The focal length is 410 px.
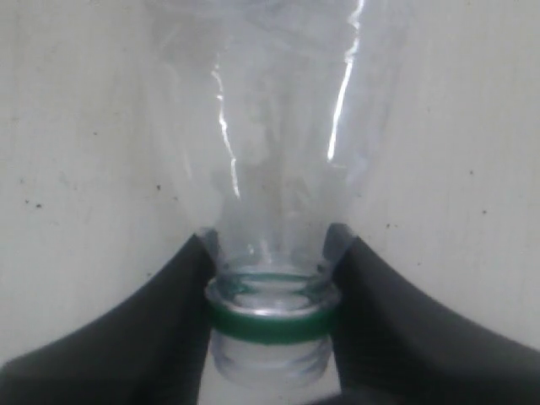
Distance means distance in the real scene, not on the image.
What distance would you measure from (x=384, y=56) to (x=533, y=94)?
48 millimetres

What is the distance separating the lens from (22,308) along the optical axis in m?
0.136

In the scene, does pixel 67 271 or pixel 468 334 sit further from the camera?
pixel 67 271

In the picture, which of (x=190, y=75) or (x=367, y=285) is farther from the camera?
(x=190, y=75)

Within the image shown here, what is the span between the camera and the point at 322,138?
0.418ft

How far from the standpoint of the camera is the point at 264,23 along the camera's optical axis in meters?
0.123

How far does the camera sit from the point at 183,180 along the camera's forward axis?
0.430 ft

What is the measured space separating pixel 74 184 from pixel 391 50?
0.109m

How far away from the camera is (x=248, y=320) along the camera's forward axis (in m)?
0.094

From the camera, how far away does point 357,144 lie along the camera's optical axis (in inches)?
5.09

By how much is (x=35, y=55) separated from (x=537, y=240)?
0.556 feet

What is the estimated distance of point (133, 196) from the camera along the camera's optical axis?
5.27 inches

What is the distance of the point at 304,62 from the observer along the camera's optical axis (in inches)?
4.92

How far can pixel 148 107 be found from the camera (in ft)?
0.436

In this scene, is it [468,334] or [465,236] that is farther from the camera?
[465,236]

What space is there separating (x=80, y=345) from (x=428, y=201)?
10.4 cm

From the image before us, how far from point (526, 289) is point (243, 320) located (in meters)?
0.092

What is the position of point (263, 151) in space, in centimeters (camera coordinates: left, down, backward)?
(0.1, -1.0, -12.6)

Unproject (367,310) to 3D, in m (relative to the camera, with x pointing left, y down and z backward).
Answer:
(-0.020, 0.026, -0.085)

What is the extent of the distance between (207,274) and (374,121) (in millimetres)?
68

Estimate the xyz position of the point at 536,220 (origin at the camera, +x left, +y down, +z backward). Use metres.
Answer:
(-0.083, 0.011, -0.129)
